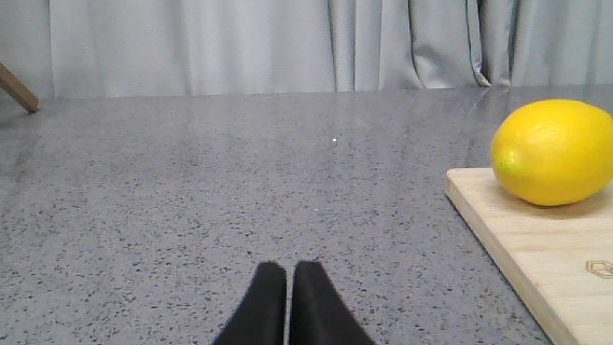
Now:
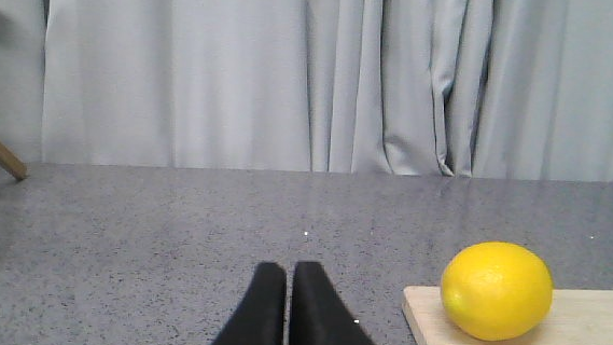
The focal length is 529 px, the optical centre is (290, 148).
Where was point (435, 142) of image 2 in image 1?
[470, 49]
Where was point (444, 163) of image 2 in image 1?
[480, 72]
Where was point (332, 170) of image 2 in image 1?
[358, 89]
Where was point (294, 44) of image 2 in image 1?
out of view
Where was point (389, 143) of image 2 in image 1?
[418, 56]
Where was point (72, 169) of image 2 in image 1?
[86, 102]
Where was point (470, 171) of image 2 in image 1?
[508, 80]
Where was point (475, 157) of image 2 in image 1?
[514, 64]
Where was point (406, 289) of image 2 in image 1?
[449, 171]
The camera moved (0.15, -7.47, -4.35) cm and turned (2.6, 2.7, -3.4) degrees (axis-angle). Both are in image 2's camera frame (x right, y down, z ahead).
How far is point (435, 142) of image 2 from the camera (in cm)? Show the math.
Same point in image 1: (470, 49)
Lens distortion: small
Without the rotation = (470, 49) rotated by (-2.6, -2.7, 3.4) degrees = (446, 85)
Parallax in y = 85 - 142 = -57 px
Pixels from centre = 85 - 148 = -63 px
Depth = (focal length * move down - pixels from centre * move ahead) / parallax = (529 * (-7.47) - (-63) * (-4.35)) / (-57) = (-3951.63 - 274.05) / (-57) = -4225.68 / (-57) = 74.1 cm
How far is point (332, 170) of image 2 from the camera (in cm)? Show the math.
Same point in image 1: (358, 89)
Lens distortion: small
Without the rotation = (358, 89) rotated by (-2.6, -2.7, 3.4) degrees = (335, 117)
Parallax in y = 117 - 170 = -53 px
Pixels from centre = 117 - 148 = -31 px
Depth = (focal length * move down - pixels from centre * move ahead) / parallax = (529 * (-7.47) - (-31) * (-4.35)) / (-53) = (-3951.63 - 134.85) / (-53) = -4086.48 / (-53) = 77.1 cm
